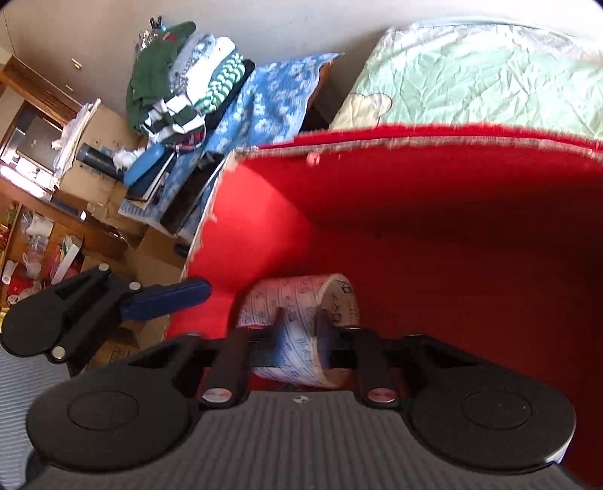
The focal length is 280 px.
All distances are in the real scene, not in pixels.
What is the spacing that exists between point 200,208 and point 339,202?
27.7 cm

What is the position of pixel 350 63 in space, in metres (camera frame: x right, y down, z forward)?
(0.097, -0.369, 0.479)

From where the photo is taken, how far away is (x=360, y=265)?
9.33 inches

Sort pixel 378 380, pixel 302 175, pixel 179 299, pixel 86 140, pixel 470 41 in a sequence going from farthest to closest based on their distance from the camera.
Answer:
1. pixel 86 140
2. pixel 470 41
3. pixel 302 175
4. pixel 179 299
5. pixel 378 380

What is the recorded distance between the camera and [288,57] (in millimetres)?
529

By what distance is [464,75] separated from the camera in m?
0.26

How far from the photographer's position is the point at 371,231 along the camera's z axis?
0.24 metres

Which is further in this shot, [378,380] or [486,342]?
[486,342]

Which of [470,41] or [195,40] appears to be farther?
[195,40]

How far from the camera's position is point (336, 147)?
14.0cm

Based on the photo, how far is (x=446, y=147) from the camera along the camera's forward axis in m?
0.11

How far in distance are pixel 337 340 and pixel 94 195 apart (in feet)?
3.49

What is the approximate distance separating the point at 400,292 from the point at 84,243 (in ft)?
7.47

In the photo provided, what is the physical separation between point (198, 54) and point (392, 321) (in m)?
0.54

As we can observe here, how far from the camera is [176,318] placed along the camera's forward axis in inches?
6.05

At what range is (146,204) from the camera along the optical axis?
0.53 meters

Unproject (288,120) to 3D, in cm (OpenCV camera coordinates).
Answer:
(-2.1, -18.7, 39.3)

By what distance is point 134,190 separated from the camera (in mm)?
576

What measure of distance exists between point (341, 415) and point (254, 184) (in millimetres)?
174

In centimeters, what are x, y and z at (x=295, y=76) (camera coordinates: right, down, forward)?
(-1.3, -29.6, 43.3)

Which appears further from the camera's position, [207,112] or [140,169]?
[140,169]

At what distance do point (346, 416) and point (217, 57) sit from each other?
584 millimetres

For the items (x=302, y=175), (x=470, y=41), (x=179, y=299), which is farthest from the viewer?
(x=470, y=41)
